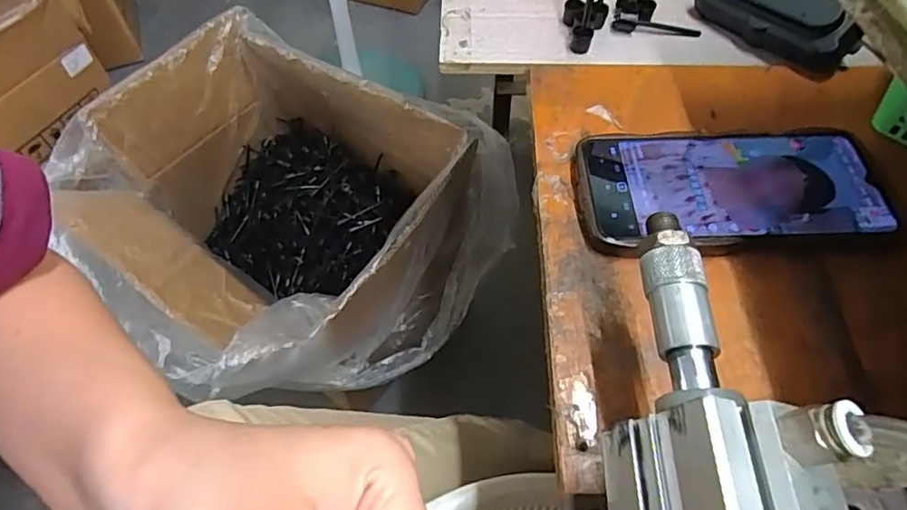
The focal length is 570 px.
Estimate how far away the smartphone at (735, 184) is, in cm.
32.4
